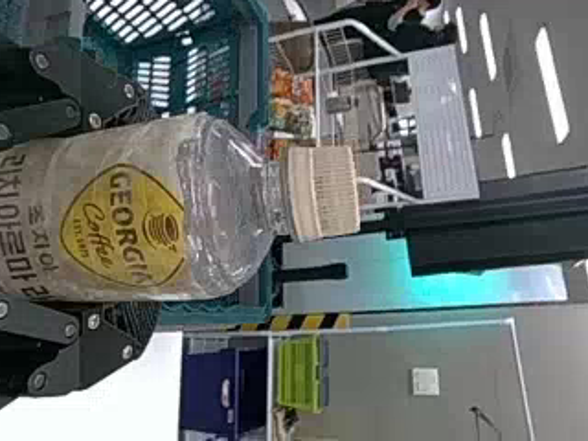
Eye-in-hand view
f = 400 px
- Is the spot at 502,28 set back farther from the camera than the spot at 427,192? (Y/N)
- Y
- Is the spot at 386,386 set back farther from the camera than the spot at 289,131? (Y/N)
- Y
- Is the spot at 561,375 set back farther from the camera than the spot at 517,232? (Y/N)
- Y
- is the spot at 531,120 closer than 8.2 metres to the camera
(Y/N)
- Y
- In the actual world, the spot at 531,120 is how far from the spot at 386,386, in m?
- 4.21 metres
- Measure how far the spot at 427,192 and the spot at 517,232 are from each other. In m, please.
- 0.34 metres
